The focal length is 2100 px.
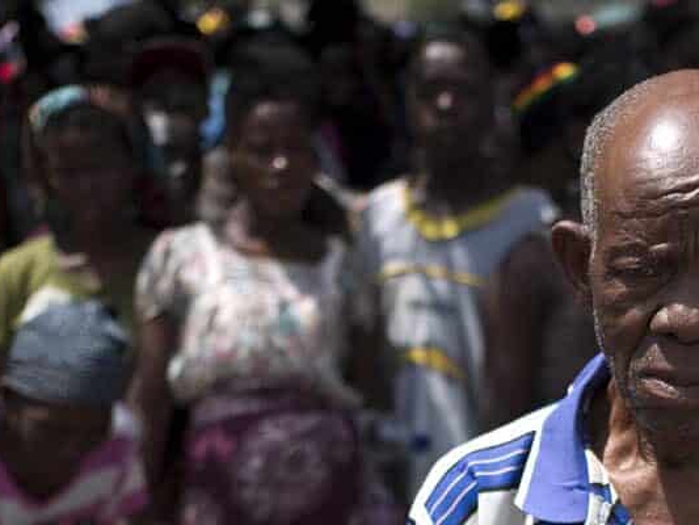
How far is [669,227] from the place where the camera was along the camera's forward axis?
210cm

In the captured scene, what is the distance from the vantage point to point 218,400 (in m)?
4.97

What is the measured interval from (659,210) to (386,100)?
352 inches

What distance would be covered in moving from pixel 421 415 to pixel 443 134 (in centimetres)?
75

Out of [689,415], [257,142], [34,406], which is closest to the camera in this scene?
[689,415]

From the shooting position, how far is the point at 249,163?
5.21 meters

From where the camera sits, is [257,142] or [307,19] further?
[307,19]

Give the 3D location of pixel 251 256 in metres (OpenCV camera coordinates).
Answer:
(-0.24, -0.01, 5.14)

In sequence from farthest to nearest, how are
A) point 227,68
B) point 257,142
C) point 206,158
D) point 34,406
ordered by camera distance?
point 227,68 > point 206,158 > point 257,142 > point 34,406

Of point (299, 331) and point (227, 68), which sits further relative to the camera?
point (227, 68)

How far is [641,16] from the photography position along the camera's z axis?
305 inches

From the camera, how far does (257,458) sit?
194 inches

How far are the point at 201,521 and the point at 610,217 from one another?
2959 millimetres

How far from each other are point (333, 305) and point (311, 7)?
600cm

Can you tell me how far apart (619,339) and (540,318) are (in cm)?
299

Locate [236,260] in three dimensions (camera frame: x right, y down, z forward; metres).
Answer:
(-0.27, 0.00, 5.11)

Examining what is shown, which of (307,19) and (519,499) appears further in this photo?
(307,19)

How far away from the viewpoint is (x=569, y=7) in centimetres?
2331

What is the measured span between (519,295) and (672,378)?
305cm

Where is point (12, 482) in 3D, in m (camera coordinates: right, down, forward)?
(-0.70, 0.46, 4.41)

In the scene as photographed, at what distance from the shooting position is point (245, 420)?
16.2ft

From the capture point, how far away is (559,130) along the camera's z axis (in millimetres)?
6195

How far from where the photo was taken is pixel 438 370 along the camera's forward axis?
550 centimetres
